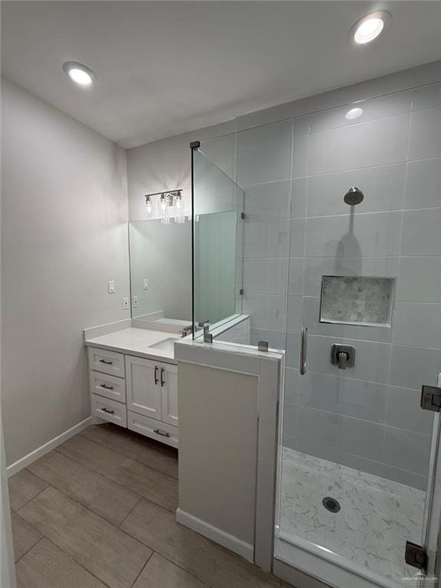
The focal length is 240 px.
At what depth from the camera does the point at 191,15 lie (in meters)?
1.15

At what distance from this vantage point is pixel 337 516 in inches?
55.1

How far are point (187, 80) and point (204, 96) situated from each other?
0.18 meters

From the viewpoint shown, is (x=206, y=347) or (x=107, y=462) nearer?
(x=206, y=347)

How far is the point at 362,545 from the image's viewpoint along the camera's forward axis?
1.23 metres

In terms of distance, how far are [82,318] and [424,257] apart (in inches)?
101

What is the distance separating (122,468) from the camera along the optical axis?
173 centimetres

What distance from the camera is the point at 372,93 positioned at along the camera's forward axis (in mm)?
1541

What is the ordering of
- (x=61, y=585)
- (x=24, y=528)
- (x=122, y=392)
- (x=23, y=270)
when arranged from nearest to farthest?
(x=61, y=585) → (x=24, y=528) → (x=23, y=270) → (x=122, y=392)

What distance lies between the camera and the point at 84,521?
1.36 meters

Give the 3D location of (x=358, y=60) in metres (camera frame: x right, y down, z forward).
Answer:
(0.81, -1.36, 1.40)

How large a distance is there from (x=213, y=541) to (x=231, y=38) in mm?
2660

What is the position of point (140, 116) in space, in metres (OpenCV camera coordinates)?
(-0.64, -1.42, 1.93)

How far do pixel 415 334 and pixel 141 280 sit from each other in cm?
233

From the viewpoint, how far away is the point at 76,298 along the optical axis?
2037mm

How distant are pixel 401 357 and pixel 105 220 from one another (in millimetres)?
2590

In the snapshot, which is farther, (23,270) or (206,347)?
(23,270)

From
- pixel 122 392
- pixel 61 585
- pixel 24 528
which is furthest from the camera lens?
pixel 122 392

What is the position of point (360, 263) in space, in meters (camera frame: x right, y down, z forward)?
(0.95, -0.20, 1.63)

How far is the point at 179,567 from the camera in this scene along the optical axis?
45.4 inches

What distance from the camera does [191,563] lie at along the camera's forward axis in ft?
3.83

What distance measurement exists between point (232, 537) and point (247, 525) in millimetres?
134

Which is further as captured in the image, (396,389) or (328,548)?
(396,389)
